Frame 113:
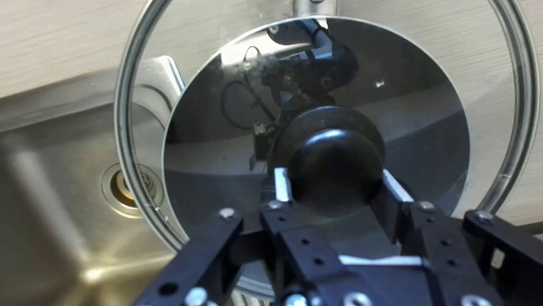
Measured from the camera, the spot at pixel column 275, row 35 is 17.9 centimeters away.
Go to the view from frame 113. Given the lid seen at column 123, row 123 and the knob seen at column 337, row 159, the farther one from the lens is the lid.
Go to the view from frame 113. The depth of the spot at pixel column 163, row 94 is 32.7 centimeters.
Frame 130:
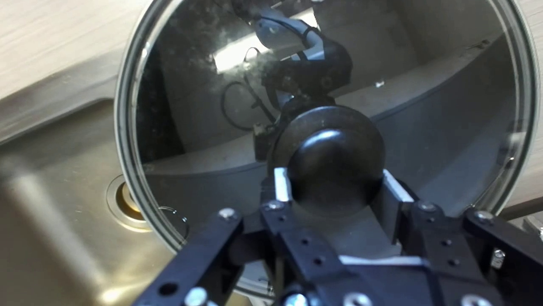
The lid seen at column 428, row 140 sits 20.4 centimeters from the camera.
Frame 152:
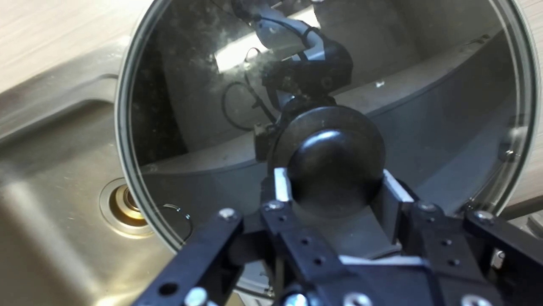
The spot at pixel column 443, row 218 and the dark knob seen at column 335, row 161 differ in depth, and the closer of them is the spot at pixel column 443, row 218.
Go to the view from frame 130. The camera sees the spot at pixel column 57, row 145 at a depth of 48.5 centimeters.
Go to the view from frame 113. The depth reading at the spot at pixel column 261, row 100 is 19.1 centimeters.
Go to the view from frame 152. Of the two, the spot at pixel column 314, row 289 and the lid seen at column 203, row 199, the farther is the lid seen at column 203, row 199.
